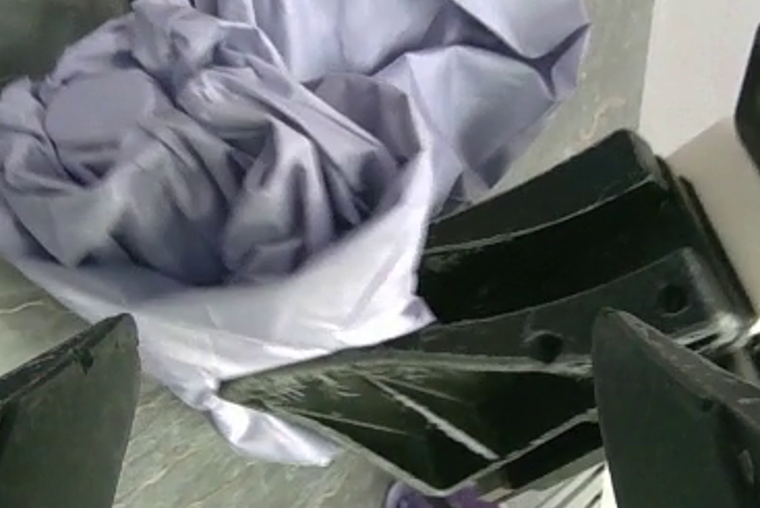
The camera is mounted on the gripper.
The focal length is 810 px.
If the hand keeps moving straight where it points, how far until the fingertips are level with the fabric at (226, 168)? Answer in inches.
1.5
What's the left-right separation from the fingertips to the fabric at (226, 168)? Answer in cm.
left 2.9
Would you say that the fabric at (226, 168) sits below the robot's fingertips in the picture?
no
